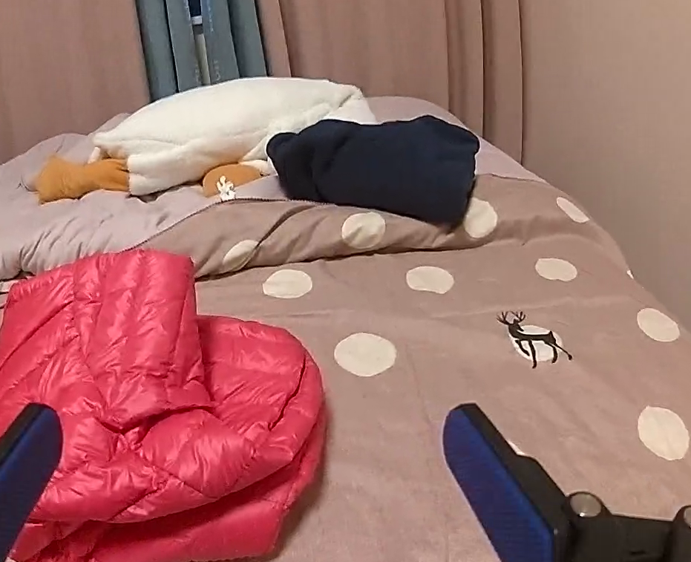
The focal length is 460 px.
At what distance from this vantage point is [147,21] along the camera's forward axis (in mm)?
1097

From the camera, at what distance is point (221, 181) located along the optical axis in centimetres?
65.4

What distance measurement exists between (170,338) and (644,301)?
57.4cm

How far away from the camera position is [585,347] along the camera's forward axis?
454 millimetres

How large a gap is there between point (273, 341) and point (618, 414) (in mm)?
338

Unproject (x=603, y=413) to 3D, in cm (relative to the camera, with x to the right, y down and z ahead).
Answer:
(25.4, 12.4, 37.4)

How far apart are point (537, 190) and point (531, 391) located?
1.434 feet

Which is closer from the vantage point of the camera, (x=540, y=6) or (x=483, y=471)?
(x=483, y=471)

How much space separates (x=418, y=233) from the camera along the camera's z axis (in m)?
0.653

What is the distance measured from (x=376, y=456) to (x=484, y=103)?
53.04 inches

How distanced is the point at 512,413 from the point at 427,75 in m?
1.197

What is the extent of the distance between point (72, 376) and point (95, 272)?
0.094m

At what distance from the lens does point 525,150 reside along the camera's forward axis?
1468 millimetres

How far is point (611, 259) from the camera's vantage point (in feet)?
2.025

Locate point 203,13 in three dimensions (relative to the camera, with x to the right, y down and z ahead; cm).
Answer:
(-38.7, -79.9, 113.7)

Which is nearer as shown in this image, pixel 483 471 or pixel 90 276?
pixel 483 471

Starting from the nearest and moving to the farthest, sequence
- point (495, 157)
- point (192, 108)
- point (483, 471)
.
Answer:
point (483, 471), point (192, 108), point (495, 157)

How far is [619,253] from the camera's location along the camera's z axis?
0.642 meters

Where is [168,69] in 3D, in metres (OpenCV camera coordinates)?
(-0.505, -0.638, 1.178)

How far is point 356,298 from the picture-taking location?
567 millimetres

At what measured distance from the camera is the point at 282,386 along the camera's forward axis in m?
0.338

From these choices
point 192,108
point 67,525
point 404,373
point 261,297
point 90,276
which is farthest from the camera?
point 192,108

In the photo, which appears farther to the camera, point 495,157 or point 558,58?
point 558,58
